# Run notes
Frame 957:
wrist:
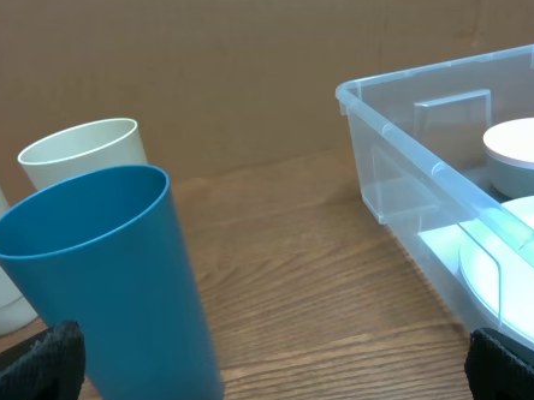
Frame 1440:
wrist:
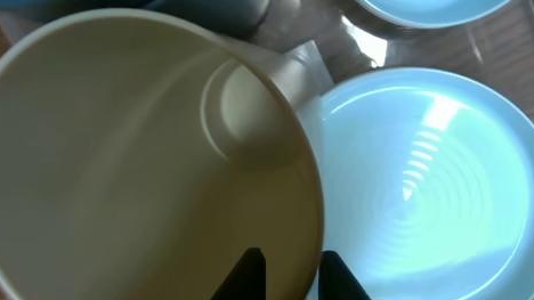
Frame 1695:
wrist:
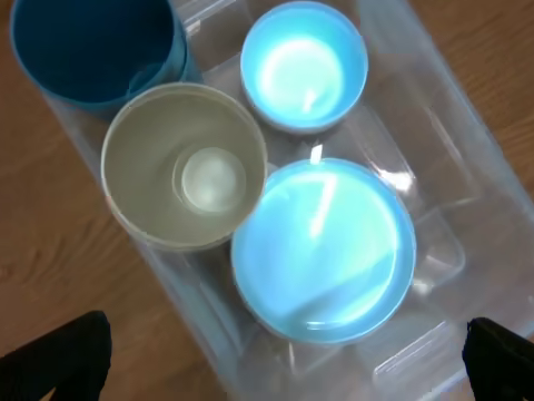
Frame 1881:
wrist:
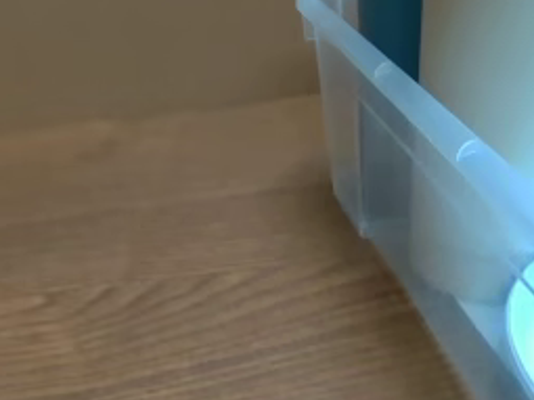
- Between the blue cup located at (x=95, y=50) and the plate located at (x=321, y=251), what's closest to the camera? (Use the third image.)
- The blue cup
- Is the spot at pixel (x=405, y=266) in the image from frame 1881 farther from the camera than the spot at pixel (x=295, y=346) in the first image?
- Yes
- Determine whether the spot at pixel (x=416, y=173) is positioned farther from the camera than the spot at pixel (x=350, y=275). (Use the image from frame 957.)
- No
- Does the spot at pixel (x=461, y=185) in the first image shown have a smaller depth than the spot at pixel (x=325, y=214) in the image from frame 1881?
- Yes
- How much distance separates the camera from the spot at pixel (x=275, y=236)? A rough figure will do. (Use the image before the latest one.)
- Around 385 mm
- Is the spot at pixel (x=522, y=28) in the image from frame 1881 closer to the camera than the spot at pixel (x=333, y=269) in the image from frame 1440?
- No
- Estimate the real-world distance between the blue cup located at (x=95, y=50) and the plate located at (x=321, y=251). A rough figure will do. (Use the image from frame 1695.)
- Around 272 mm
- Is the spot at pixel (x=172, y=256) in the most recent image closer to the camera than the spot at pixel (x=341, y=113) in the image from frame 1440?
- No
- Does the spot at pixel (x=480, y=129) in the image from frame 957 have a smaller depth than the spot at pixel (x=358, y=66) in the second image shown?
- No
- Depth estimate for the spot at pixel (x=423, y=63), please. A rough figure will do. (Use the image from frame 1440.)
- Around 253 mm
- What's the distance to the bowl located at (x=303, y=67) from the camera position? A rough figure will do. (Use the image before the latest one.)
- Around 363 mm
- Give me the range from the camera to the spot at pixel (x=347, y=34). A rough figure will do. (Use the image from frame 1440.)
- Around 256 mm
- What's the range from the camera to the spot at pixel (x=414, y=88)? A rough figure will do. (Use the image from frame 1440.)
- Around 233 mm
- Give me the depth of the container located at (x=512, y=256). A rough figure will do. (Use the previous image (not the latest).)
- Around 334 mm
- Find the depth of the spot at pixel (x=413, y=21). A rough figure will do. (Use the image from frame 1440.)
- Around 203 mm
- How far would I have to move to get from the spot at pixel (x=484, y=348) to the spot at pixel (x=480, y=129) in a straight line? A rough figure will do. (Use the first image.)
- Around 446 mm
